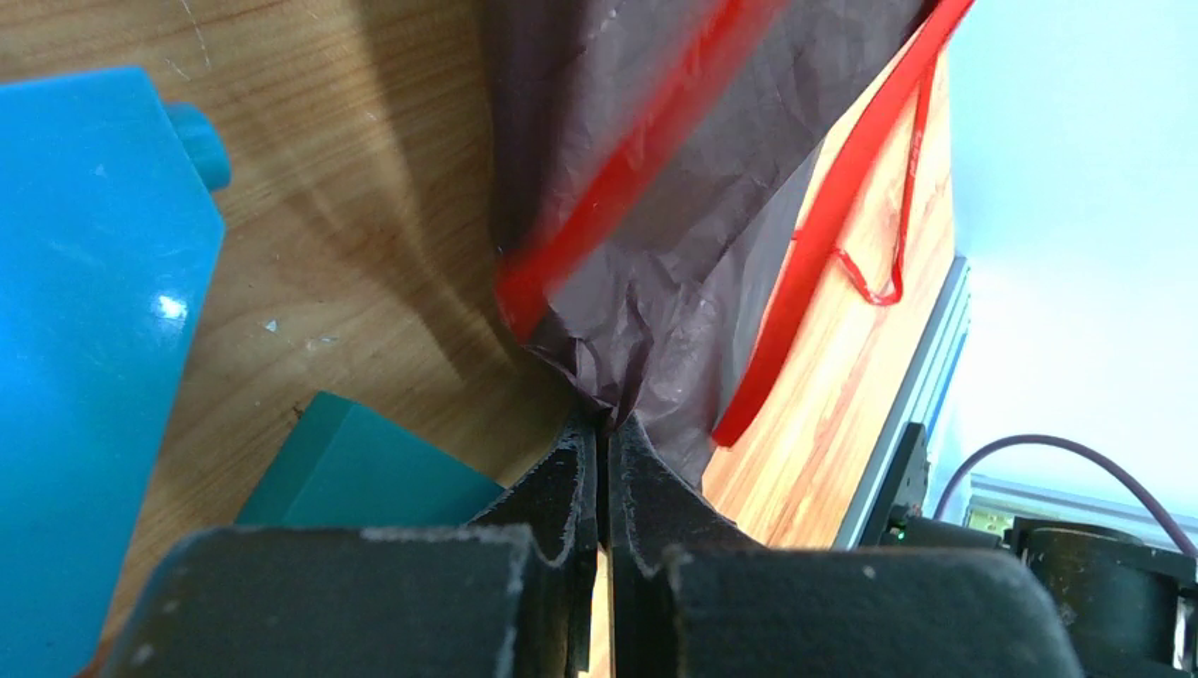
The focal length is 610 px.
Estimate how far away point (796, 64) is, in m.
0.155
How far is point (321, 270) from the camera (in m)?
0.101
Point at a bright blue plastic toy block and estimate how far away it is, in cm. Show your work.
Location: (113, 161)
Opposite edges: (115, 69), (115, 582)
Apparent size = 582 - 69 = 513 px
True size ≈ 4.7 cm
Depth = focal length · true size / apparent size = 610 · 4.7 / 513 = 5.6 cm
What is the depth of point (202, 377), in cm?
8.9
